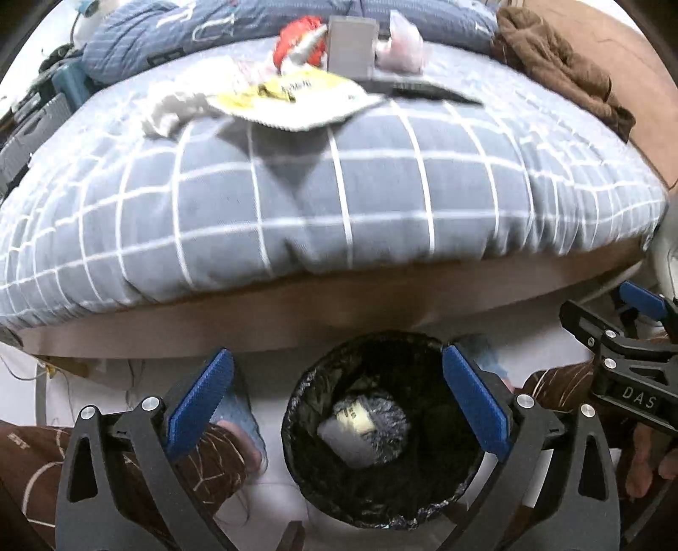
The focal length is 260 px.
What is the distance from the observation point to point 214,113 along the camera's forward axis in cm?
15.3

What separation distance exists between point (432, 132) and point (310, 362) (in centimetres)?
54.1

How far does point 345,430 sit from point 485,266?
37.7cm

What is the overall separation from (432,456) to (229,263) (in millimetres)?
429

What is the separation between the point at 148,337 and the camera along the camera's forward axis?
254 mm

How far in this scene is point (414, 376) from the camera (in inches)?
15.66

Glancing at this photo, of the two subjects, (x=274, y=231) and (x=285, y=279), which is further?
(x=285, y=279)

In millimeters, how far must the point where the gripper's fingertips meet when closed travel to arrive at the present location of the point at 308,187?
84

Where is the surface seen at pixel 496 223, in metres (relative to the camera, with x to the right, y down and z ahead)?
(0.104, -0.036, 0.143)

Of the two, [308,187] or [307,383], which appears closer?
[308,187]

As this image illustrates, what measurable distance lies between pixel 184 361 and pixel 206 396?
2.010ft

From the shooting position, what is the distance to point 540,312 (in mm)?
627

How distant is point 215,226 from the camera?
0.13m

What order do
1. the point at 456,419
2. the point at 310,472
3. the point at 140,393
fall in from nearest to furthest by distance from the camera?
1. the point at 310,472
2. the point at 456,419
3. the point at 140,393

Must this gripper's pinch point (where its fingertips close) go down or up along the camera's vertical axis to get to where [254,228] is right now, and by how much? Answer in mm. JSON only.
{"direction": "up", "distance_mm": 61}

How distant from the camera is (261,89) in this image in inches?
5.45

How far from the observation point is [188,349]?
0.991 ft

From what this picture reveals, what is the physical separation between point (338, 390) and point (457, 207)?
1.266ft

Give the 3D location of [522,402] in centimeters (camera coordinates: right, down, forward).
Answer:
(6.1, 4.1, 6.2)

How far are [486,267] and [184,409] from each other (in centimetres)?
26.8

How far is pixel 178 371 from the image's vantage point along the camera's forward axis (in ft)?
1.80

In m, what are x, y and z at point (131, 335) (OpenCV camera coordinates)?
(-0.252, 0.070, 0.244)

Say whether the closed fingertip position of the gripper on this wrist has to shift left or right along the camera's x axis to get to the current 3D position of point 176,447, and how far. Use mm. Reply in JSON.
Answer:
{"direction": "left", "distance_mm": 46}

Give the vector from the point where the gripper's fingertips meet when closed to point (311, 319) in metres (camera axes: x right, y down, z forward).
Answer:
(-0.026, 0.008, 0.138)

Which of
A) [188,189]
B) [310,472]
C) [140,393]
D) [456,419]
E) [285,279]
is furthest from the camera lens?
[140,393]

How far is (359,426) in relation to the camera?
435 mm

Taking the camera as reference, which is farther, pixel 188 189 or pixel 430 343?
pixel 430 343
